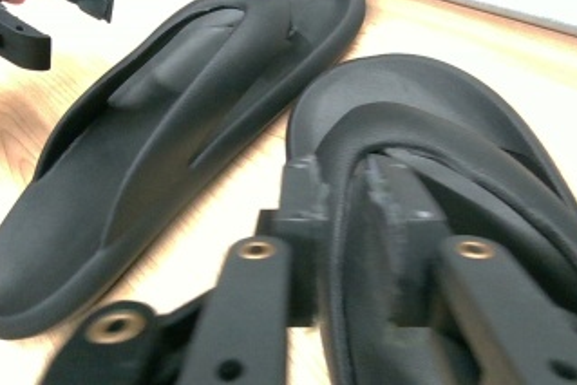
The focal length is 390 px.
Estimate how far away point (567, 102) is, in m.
0.192
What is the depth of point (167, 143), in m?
0.190
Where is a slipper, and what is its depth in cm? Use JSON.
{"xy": [185, 102], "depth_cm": 18.7}
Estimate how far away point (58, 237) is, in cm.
20.3
